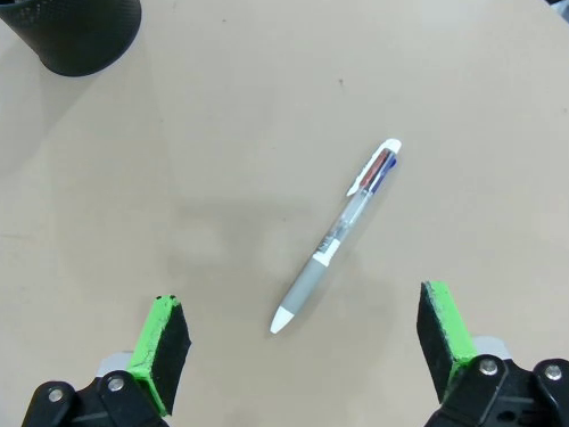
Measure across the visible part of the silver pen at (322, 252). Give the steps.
Actual size: about 14.2 cm
Edge pixels: (271, 333), (396, 140)
Apparent size = sqrt((396 - 271)^2 + (333 - 140)^2) = 230 px
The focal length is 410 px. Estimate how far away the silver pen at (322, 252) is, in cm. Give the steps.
Distance from the camera = focal length * actual size / apparent size = 410 * 14.2 / 230 = 25.3 cm
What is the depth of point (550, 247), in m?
0.273
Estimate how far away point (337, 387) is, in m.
0.243
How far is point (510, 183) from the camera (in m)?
0.272
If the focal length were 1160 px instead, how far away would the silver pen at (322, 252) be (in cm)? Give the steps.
Distance from the camera = focal length * actual size / apparent size = 1160 * 14.2 / 230 = 71.6 cm
